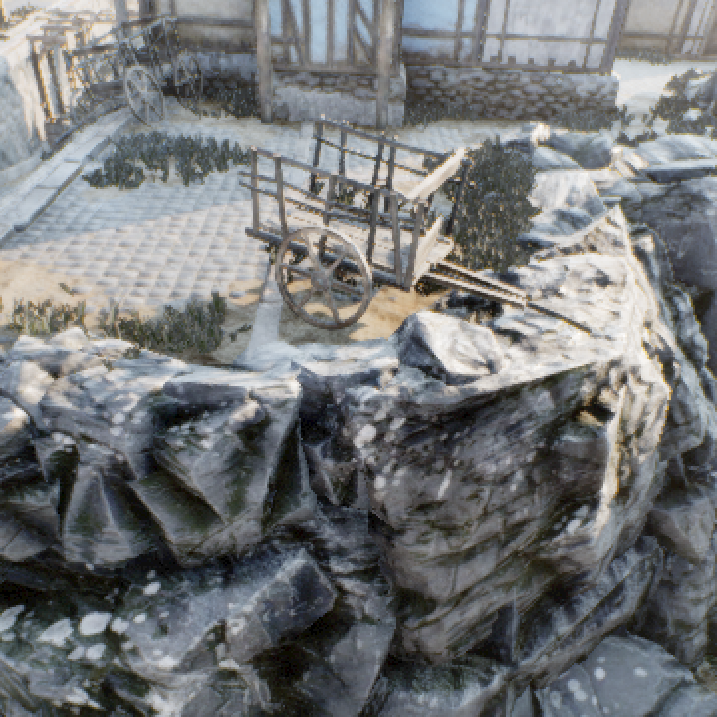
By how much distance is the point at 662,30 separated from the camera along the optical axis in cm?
2495

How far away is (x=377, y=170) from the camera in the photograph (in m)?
8.14

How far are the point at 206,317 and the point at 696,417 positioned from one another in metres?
6.94

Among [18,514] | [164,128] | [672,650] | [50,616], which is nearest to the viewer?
[18,514]

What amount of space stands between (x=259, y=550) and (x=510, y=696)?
4.83 metres

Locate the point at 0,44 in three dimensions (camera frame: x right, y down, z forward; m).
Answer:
(-11.57, -9.88, 22.08)

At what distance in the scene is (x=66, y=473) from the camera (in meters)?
6.18

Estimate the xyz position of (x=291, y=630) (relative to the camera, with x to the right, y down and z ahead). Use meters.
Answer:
(-0.78, 3.18, 7.01)

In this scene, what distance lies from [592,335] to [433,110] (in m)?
10.8

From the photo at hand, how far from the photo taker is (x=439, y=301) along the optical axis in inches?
299

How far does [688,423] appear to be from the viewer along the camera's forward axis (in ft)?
30.0

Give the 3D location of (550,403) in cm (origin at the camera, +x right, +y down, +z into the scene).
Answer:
(197, 51, 656)

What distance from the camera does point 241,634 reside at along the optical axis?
6.51 meters

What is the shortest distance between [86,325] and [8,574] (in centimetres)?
297

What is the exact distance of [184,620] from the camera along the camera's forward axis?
639 centimetres

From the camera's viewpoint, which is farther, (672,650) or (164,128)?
(164,128)

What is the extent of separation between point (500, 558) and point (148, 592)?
4.05 m

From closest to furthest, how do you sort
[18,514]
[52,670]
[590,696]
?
1. [18,514]
2. [52,670]
3. [590,696]

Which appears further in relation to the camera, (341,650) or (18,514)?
(341,650)

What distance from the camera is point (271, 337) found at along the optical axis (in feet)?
23.9

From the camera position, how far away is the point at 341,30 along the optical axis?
14.8m

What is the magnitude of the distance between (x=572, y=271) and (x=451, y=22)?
10.5 m

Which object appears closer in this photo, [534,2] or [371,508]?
[371,508]
